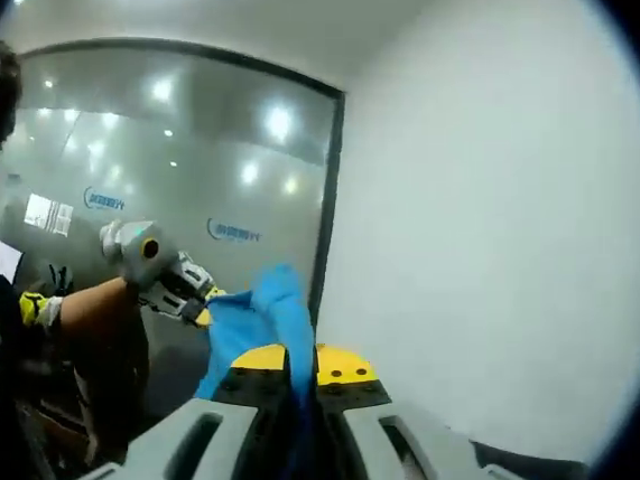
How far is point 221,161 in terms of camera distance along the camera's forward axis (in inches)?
39.03

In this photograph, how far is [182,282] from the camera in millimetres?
247

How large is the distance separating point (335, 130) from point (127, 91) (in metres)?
1.238

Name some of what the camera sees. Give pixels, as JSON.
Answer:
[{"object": "glass partition", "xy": [161, 158]}, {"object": "blue cloth", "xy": [274, 309]}]

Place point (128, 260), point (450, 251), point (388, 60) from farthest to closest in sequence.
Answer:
point (388, 60) > point (450, 251) > point (128, 260)

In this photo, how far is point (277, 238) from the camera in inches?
43.17

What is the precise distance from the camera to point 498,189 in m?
0.462

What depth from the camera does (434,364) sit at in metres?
0.529

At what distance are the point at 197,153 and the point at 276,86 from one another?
62.2 cm

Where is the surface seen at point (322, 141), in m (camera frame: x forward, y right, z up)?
(1.254, 0.017, 0.555)

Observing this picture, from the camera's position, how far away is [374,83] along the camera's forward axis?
1026 mm

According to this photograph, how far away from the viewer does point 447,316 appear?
541 mm

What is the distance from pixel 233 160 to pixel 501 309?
45.61 inches

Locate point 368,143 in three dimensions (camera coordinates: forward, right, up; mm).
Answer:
(1022, 228, 446)

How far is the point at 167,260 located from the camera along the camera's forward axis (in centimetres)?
24.5

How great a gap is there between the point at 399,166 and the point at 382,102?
39.9 cm

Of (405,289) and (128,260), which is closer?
(128,260)
